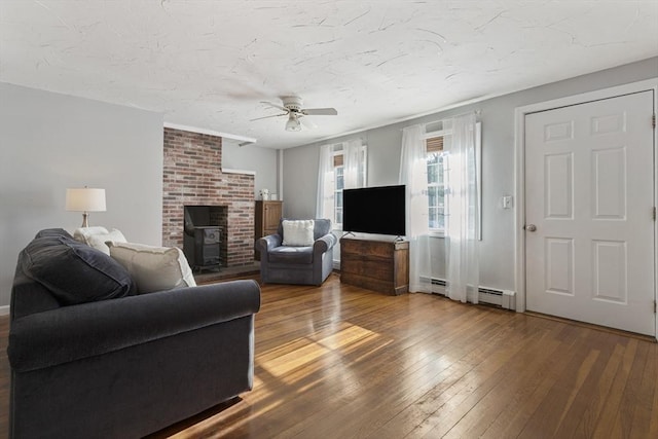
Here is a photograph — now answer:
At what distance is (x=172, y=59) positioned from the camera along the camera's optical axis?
2852 mm

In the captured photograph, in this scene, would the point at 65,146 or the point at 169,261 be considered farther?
the point at 65,146

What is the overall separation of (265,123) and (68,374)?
166 inches

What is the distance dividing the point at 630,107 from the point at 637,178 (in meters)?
0.64

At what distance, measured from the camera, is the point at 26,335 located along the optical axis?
1181 mm

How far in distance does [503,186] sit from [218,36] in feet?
10.7

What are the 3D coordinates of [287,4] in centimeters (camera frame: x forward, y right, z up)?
(209, -27, 140)

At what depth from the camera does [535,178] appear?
3.44m

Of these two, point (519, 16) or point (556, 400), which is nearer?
point (556, 400)

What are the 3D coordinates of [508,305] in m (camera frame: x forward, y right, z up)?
(3.57, 2.00, -0.96)

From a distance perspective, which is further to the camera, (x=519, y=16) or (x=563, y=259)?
(x=563, y=259)

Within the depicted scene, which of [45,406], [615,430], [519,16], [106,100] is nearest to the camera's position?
[45,406]

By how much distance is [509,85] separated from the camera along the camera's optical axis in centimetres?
344

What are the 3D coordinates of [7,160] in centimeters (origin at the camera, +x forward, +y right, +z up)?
(338, -339, 62)

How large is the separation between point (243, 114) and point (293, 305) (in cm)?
271

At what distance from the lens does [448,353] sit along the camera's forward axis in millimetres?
2479

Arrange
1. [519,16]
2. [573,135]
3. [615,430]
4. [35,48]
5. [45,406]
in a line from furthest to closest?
[573,135] > [35,48] > [519,16] > [615,430] > [45,406]

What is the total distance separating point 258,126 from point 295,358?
383cm

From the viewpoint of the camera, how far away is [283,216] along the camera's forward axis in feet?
22.6

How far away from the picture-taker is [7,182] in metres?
3.38

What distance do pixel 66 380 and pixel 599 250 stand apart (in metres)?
4.05

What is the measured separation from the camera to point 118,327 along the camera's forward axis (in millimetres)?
1369

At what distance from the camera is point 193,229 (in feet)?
18.3
